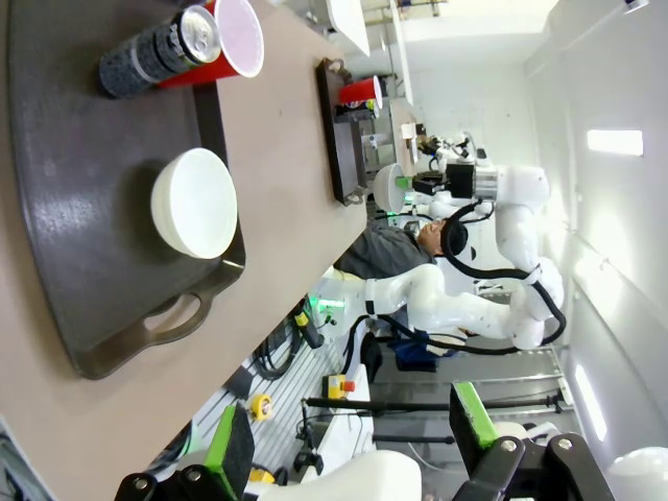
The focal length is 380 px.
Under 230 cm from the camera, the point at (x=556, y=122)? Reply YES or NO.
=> NO
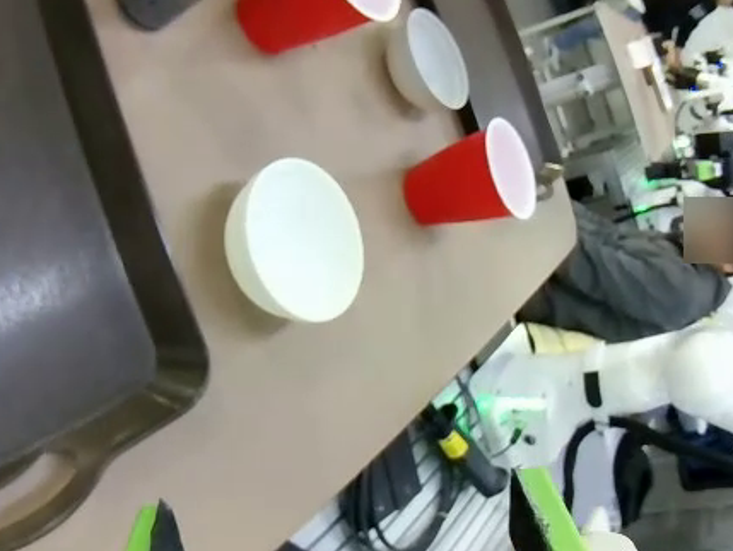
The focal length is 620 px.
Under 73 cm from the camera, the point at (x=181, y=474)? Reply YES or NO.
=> YES
